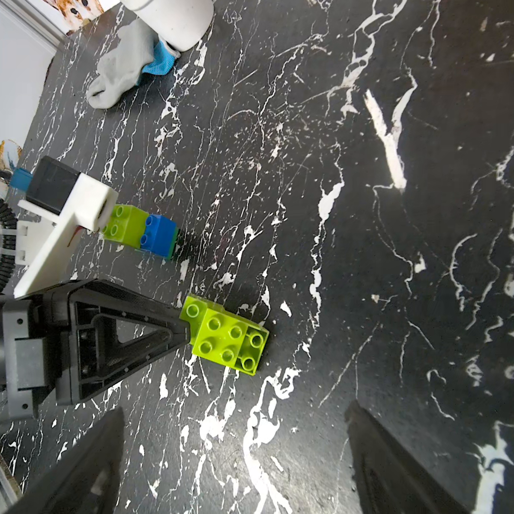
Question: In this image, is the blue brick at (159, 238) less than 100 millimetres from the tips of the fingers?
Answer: no

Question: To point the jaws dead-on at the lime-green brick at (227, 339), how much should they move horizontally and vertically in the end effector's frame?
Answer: left by 8 millimetres, then down by 47 millimetres

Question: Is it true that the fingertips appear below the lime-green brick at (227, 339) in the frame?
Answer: yes

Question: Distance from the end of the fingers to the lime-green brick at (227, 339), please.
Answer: roughly 104 millimetres

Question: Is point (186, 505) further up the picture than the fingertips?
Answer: no

